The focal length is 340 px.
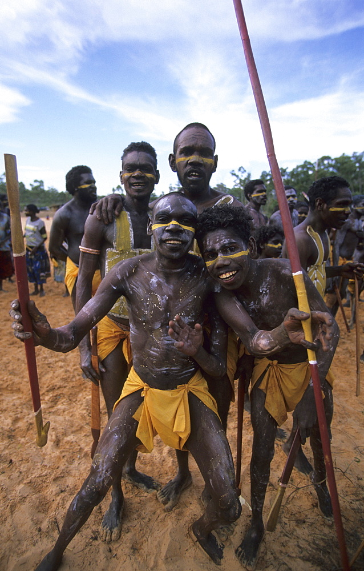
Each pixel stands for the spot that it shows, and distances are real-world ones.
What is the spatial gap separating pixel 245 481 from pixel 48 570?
1.64 m

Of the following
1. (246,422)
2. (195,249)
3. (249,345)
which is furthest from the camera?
(246,422)

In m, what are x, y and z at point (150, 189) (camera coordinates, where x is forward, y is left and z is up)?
(2.77, 0.26, 0.79)

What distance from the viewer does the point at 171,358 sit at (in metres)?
2.20

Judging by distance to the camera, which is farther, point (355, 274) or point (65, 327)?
point (355, 274)

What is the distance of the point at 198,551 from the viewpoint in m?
2.31

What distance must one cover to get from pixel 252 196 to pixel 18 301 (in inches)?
215

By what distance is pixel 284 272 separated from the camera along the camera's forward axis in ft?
7.18

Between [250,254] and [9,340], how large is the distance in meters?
5.24

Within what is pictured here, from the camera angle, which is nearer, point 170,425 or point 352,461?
point 170,425

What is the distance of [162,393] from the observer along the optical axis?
7.17ft

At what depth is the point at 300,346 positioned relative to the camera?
7.70 feet

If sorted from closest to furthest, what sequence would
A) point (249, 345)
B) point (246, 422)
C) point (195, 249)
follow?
1. point (249, 345)
2. point (195, 249)
3. point (246, 422)

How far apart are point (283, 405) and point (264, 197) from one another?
479cm

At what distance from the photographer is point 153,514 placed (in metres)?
2.61

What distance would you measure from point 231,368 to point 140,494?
4.56 feet

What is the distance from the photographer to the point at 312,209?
3.35m

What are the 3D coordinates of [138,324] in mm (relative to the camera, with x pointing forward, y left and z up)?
(2254, 293, -259)

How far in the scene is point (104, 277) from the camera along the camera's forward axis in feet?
8.04

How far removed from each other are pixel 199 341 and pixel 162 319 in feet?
1.08

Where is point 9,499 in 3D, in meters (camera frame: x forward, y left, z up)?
(2.65, 1.36, -1.69)

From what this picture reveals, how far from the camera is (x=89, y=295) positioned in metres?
2.70

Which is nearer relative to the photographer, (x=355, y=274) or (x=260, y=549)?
(x=260, y=549)
